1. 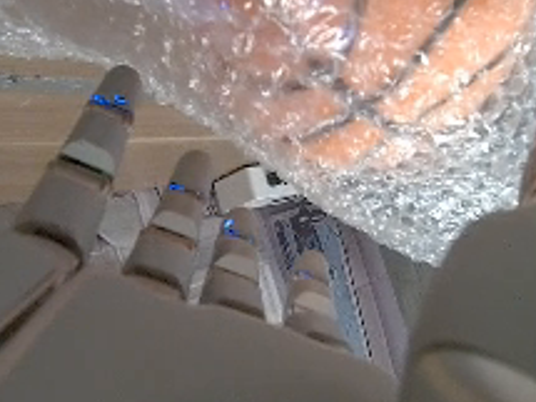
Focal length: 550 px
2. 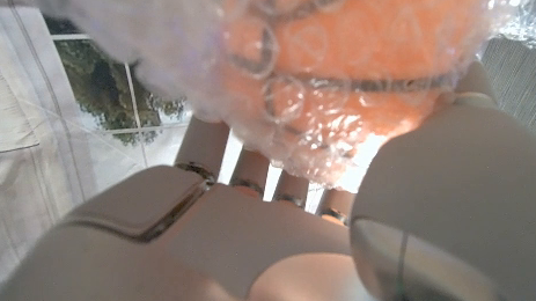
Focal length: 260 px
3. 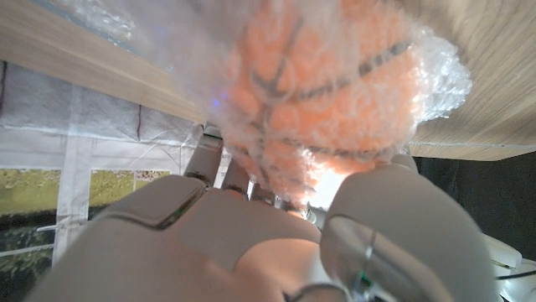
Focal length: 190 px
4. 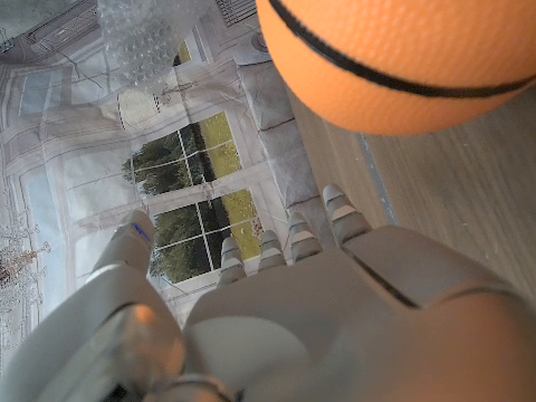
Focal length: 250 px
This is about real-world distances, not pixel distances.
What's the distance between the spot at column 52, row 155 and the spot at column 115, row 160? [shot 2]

approx. 8.0 cm

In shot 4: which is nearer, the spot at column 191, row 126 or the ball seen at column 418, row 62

the ball seen at column 418, row 62

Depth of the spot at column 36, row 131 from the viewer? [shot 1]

approx. 39.2 cm

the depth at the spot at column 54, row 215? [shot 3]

approx. 33.2 cm

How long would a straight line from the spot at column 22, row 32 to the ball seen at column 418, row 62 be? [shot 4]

approx. 130.6 cm

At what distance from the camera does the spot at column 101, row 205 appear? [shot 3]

approx. 38.1 cm

